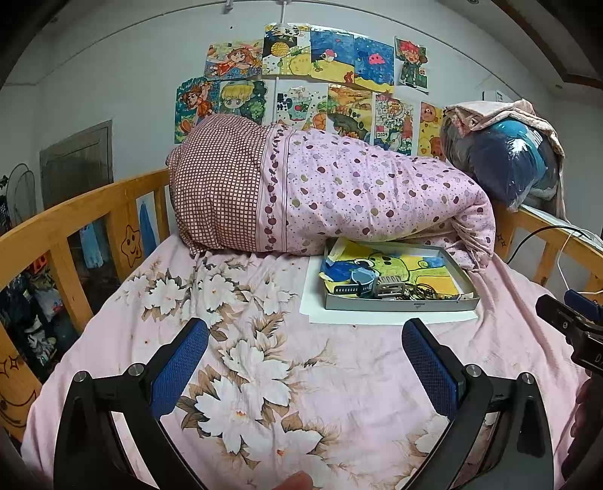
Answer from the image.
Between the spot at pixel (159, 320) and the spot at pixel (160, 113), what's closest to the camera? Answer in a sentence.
The spot at pixel (159, 320) is closer to the camera.
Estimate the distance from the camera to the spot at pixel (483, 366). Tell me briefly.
Estimated at 26.2 centimetres.
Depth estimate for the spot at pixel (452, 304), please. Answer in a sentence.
The depth is 39.3 centimetres.
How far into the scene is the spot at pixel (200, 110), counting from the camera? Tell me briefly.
Roughly 94.5 centimetres.
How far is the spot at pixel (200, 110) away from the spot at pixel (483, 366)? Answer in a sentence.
It's about 142.3 centimetres.
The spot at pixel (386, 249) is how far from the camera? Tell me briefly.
Roughly 61.4 centimetres.
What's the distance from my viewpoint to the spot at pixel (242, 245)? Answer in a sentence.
It's roughly 55.7 centimetres from the lens.
